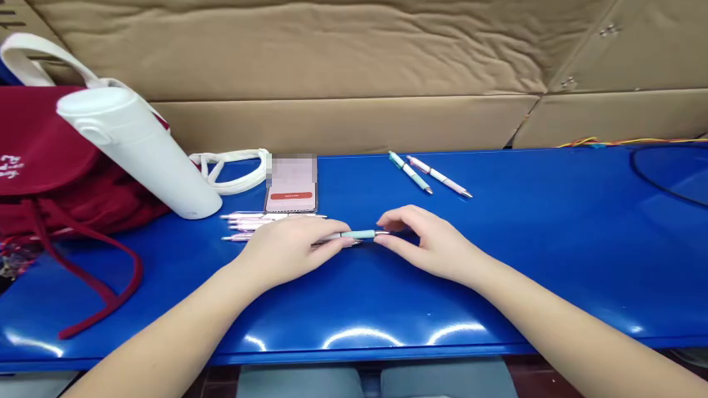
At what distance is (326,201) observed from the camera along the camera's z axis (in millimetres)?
397

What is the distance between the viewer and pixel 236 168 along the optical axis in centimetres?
48.3

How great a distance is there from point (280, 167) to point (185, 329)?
13.03 inches

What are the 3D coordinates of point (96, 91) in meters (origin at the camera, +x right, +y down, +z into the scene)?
(-0.229, -0.126, 0.224)

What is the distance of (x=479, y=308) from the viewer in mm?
281

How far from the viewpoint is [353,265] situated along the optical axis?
0.295m

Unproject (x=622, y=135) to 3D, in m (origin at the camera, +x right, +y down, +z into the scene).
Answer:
(0.506, -0.156, 0.536)

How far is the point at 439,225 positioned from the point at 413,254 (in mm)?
48

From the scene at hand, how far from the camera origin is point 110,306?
0.265 m

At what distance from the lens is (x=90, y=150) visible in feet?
0.859

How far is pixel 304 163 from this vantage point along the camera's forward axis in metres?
0.461

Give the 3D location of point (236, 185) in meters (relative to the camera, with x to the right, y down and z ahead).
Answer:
(-0.189, -0.028, 0.412)

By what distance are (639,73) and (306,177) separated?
0.549m

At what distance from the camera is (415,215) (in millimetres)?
278

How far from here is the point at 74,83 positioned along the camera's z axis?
343mm
